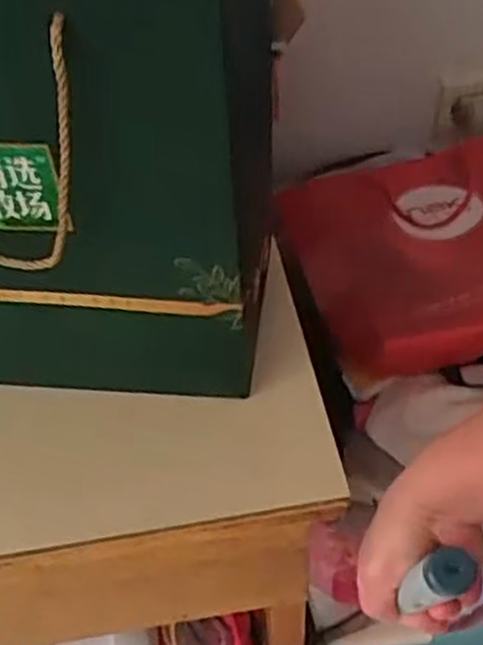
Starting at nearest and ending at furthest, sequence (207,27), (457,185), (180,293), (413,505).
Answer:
(207,27) < (413,505) < (180,293) < (457,185)

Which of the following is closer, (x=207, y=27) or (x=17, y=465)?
(x=207, y=27)

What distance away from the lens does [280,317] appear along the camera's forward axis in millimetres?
747

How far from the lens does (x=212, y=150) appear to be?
0.490 meters

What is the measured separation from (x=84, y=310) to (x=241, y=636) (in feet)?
1.672

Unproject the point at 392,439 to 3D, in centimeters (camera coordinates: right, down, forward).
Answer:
(15.5, 12.2, 80.5)

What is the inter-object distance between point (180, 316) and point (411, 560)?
0.767 feet

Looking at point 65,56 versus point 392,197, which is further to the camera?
point 392,197

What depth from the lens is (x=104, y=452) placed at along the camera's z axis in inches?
23.87

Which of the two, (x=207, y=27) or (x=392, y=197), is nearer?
(x=207, y=27)

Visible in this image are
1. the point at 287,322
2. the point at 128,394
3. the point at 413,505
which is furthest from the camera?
the point at 287,322

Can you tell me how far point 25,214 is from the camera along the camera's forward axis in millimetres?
526

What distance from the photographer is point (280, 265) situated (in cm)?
76.8

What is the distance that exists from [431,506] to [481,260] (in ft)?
1.304

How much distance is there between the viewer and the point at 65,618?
689mm

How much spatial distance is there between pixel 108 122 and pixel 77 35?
0.056 m

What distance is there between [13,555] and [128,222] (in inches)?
10.03

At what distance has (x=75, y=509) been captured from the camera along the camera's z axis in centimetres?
57.4

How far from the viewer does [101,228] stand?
1.764ft

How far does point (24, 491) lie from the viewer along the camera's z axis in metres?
0.593

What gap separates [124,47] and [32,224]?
0.470 ft

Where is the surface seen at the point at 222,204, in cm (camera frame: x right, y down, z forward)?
(-1.3, -7.4, 51.7)

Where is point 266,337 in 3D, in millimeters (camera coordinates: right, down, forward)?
(23, 16, 751)
